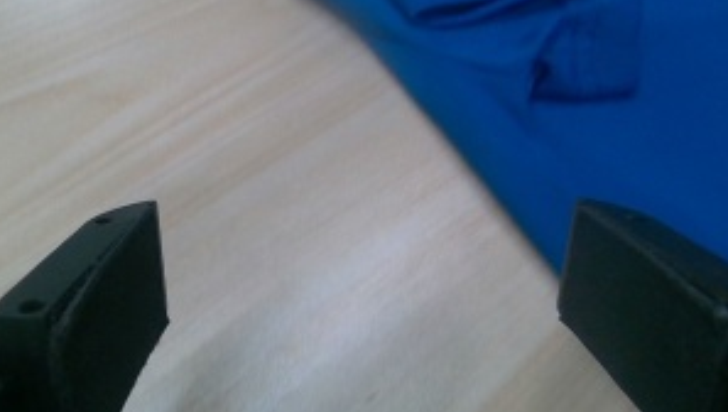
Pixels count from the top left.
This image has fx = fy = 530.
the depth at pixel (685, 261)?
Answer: 7.8 cm
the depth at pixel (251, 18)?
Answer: 18.6 cm
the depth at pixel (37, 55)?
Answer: 16.8 cm
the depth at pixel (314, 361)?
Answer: 12.4 cm
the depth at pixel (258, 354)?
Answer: 12.3 cm
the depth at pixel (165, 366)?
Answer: 11.9 cm
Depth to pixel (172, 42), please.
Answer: 17.6 cm
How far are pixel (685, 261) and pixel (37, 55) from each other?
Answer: 18.8 cm
